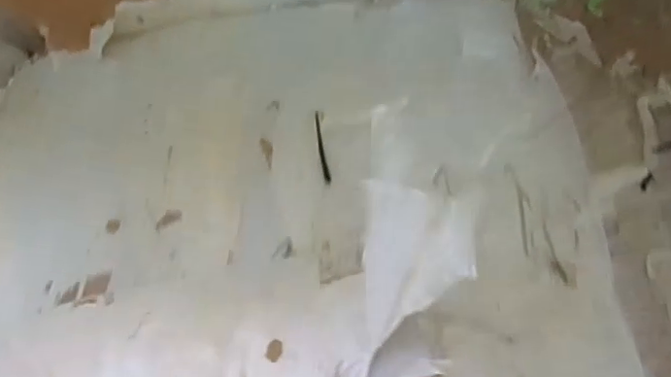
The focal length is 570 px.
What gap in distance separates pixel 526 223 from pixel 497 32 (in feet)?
0.760

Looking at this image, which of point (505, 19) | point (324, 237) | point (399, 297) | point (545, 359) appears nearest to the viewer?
point (399, 297)

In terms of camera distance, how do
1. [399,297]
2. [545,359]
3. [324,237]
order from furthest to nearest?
1. [324,237]
2. [545,359]
3. [399,297]

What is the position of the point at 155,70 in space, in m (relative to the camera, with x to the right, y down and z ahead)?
(-0.211, -0.139, 0.655)

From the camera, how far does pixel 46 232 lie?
56.5cm

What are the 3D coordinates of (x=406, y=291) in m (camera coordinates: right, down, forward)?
(0.052, 0.075, 0.430)

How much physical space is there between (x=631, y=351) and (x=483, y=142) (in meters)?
0.220

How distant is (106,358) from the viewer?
44.4 centimetres

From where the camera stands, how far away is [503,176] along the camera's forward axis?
21.97 inches

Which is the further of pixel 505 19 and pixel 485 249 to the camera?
pixel 505 19

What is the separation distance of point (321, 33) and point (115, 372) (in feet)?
1.397

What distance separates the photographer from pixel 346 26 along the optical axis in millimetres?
668

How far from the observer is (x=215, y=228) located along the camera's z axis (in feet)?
1.826

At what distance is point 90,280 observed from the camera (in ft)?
1.758

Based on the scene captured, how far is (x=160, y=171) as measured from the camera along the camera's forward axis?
1.934 ft

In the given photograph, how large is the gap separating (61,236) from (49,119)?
0.161 meters

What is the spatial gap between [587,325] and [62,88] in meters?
0.609

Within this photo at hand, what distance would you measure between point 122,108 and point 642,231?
1.802ft

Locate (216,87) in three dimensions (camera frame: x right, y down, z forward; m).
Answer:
(-0.136, -0.115, 0.636)

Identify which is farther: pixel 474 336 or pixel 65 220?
pixel 65 220

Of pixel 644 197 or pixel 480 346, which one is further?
pixel 644 197

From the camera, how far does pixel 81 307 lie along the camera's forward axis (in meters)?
0.515

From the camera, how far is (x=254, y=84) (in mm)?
635
